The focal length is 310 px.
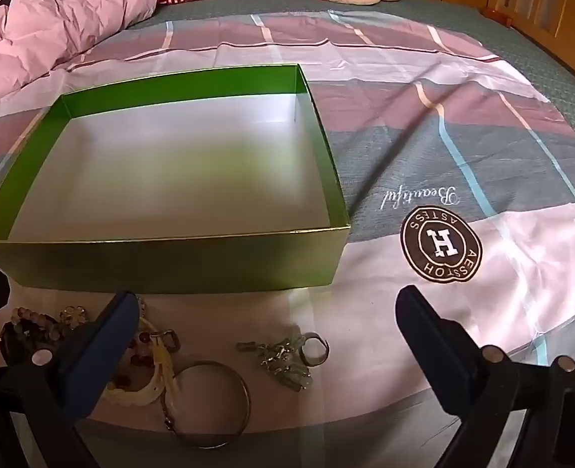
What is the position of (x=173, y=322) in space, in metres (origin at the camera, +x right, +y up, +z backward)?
(-0.080, -0.064, -0.203)

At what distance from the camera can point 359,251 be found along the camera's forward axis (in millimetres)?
244

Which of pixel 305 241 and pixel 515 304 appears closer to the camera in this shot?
pixel 305 241

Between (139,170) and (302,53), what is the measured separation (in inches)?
13.76

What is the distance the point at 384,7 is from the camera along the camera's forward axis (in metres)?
0.74

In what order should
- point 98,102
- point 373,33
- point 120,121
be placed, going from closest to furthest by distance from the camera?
point 98,102 < point 120,121 < point 373,33

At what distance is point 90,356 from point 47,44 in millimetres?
726

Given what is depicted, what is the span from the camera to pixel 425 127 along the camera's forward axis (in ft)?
1.06

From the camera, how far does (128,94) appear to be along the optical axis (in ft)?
0.90

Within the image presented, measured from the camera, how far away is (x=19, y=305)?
0.626 feet

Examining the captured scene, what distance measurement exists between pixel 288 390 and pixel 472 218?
22.7 cm

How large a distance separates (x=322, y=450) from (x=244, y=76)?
1.073ft

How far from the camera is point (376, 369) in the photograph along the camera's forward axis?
0.19m

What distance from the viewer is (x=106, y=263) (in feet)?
0.57

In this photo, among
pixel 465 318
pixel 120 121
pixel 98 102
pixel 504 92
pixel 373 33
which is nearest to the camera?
pixel 465 318

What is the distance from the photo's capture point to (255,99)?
0.31m

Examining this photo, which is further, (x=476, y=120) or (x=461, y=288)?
(x=476, y=120)

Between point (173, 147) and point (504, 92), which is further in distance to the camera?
point (504, 92)

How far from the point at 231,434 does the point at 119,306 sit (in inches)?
5.09

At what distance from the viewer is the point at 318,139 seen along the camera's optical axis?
0.22 m

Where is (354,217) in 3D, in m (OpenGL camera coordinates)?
(0.058, 0.013, -0.262)

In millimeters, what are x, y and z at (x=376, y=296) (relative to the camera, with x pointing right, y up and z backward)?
(67, -47, -222)

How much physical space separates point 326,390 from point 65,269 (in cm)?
19.5
